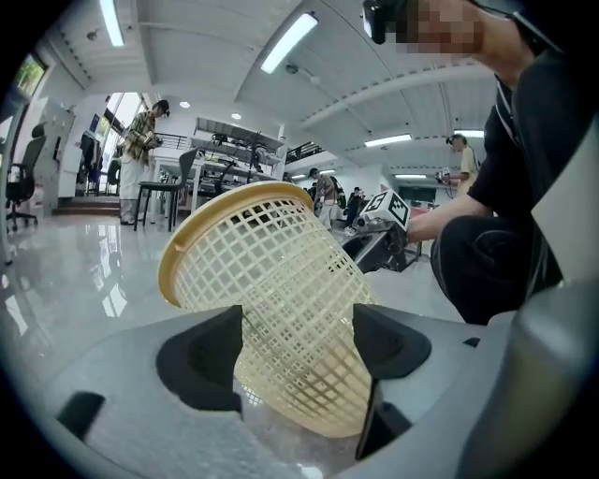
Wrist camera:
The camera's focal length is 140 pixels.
Which is nearest the camera out of the surface at column 289, row 130 and the surface at column 360, row 233?
The surface at column 360, row 233.
From where this photo was taken, how far away is the surface at column 399, row 152?
Around 3.64 m.
What distance is the surface at column 360, row 161 from the camera at?
Around 5.04 m.
Quick sanity check: the surface at column 348, row 160 more than 6.3 m out from the camera?
No.
is the surface at column 374, row 153 closer than 2 m to the camera
No.
Is the surface at column 370, row 113 out past 5.7 m from the camera?
No.
